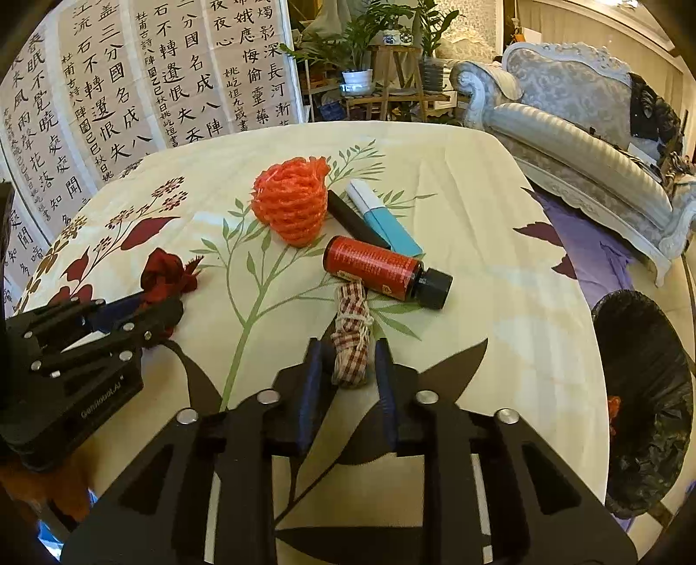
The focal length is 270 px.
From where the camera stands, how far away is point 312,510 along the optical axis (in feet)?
0.267

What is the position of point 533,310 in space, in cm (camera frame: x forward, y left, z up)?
(13.2, -11.0, -1.8)

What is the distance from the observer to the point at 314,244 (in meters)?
0.186

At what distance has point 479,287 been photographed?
14.8 centimetres

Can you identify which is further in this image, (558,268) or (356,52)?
(356,52)

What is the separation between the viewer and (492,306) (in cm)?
13.9

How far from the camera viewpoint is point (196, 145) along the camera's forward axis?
42.2 cm

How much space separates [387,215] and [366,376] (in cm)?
11.3

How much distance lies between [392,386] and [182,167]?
0.442 meters

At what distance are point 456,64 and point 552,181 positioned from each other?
3.087ft

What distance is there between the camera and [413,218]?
194 mm

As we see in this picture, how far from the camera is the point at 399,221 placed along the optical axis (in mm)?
194

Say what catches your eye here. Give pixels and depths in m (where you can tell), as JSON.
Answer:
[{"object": "black bag", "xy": [648, 391]}, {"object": "black cap", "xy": [435, 289], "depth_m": 0.130}]

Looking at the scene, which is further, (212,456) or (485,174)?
(485,174)

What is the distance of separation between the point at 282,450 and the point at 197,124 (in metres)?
1.141

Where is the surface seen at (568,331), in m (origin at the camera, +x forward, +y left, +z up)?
(0.119, -0.132, -0.030)

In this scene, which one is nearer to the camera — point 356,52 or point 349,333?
point 349,333

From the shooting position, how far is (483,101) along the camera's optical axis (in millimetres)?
1204
